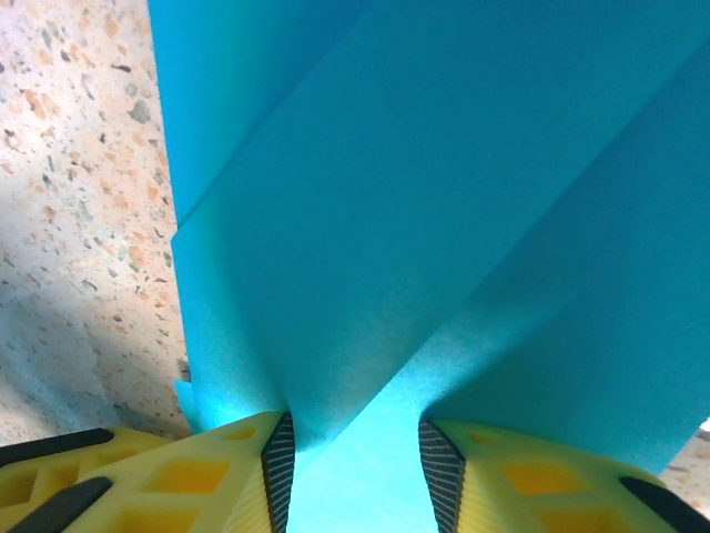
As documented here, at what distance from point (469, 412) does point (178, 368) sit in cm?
7.4

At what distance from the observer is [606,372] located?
0.068 meters

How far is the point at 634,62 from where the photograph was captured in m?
0.048

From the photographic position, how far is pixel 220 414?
11.1 centimetres

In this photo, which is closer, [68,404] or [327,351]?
[327,351]

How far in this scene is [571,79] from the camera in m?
0.051

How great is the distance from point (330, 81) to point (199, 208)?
0.035m

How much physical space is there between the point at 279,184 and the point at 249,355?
0.041 meters

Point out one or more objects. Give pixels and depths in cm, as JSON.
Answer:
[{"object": "paper", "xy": [444, 200], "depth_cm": 6.3}]

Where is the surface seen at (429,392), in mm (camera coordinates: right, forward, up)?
(14, 83, -23)

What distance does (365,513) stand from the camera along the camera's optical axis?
0.112 metres

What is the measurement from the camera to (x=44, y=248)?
0.107m

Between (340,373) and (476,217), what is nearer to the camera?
(476,217)

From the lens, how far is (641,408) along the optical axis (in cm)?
6.9

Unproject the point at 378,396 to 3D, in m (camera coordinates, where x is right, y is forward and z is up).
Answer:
(0.004, 0.088, -0.025)

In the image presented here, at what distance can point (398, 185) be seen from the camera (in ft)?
0.212

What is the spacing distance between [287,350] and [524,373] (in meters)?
0.045

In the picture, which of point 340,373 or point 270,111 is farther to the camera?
point 340,373
